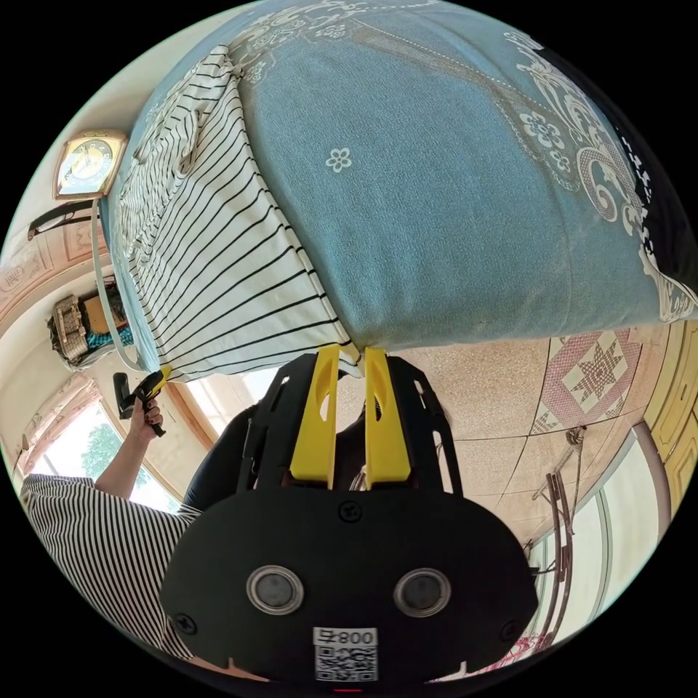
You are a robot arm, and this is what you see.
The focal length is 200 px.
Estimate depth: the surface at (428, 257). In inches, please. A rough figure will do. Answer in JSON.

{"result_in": 5}

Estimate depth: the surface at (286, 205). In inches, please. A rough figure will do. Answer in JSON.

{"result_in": 6}

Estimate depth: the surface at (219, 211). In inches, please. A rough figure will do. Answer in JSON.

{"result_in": 7}

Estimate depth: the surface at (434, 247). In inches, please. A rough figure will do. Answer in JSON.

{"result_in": 5}

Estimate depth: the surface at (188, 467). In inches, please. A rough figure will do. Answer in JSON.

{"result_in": 85}

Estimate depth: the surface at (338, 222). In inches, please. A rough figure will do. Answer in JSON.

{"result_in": 5}

